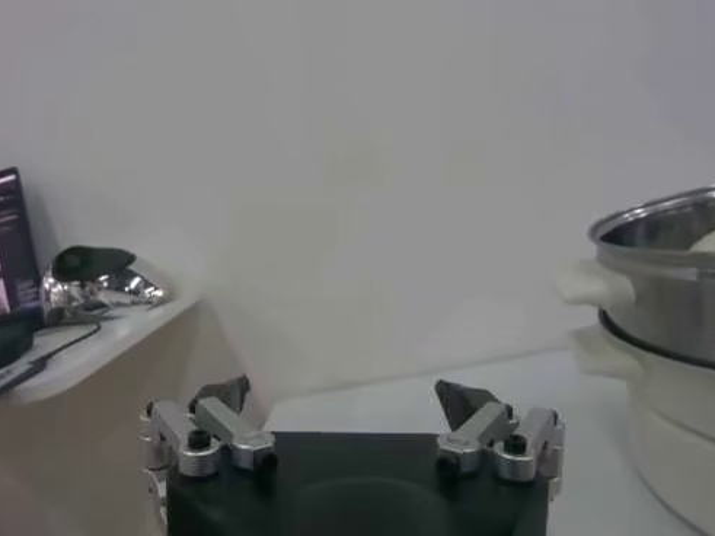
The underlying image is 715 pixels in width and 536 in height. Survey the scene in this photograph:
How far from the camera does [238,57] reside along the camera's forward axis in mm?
680

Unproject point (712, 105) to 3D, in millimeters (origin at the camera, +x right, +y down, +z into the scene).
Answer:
(456, -209, 644)

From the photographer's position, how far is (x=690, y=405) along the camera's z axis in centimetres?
32.0

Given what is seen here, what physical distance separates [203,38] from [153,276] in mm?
356

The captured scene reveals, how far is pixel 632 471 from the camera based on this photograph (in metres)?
0.450

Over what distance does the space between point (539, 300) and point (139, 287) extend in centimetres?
58.2

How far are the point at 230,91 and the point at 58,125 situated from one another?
28.7 cm

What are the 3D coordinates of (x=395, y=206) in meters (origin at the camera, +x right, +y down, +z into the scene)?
(0.054, -0.090, 0.705)

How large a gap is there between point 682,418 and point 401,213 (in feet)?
1.455

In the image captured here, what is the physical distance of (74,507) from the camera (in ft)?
2.822

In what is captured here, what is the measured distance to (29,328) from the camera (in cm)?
66.1

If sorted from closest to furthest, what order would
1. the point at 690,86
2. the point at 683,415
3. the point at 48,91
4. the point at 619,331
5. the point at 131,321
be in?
the point at 683,415, the point at 619,331, the point at 131,321, the point at 690,86, the point at 48,91

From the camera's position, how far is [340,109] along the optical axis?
0.684 m

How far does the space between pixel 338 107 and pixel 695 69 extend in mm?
461

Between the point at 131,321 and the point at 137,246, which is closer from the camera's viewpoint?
the point at 131,321

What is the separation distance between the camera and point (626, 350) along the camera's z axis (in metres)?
0.355

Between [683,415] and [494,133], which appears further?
[494,133]

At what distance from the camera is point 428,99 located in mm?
672

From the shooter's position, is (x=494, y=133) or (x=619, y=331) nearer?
(x=619, y=331)

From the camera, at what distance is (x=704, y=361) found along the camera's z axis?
0.300m

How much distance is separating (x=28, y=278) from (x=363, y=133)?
562 mm

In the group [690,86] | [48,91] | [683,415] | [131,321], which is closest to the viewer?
[683,415]

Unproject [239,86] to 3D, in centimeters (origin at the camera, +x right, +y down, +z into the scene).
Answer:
(-17.3, -26.4, 68.8)
